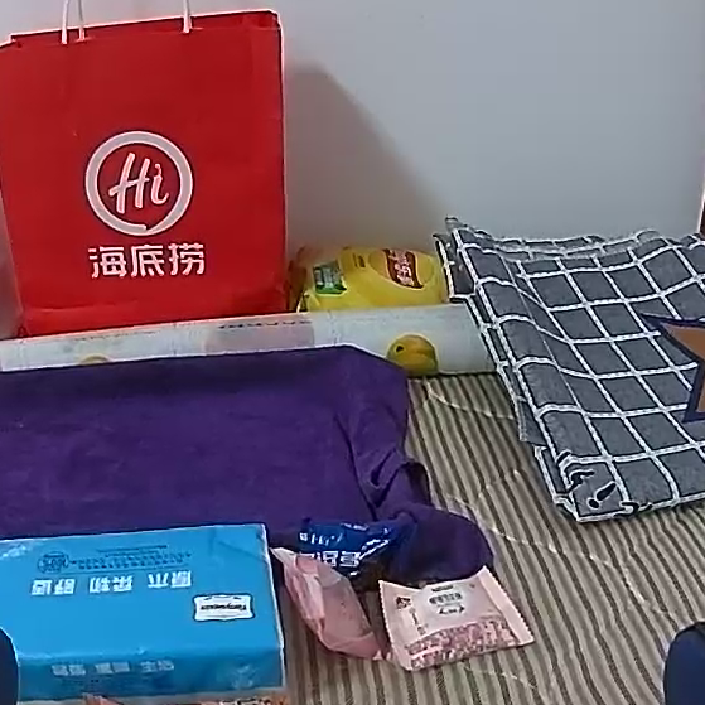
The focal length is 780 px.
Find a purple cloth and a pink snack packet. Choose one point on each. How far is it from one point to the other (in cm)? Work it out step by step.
Purple cloth: pixel (275, 442), depth: about 54.0 cm
Pink snack packet: pixel (435, 623), depth: about 39.1 cm
Offset in the image plane: about 12.9 cm
Depth offset = 54.0 - 39.1 = 14.9 cm
Total distance = sqrt(offset in the image plane^2 + depth offset^2) = sqrt(12.9^2 + 14.9^2) = 19.7 cm
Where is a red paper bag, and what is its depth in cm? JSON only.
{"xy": [135, 140], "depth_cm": 54.7}
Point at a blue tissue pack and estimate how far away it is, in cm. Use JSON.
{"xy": [141, 618], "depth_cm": 33.6}
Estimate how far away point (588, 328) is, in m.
0.609
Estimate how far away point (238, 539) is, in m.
0.386
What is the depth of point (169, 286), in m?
0.615
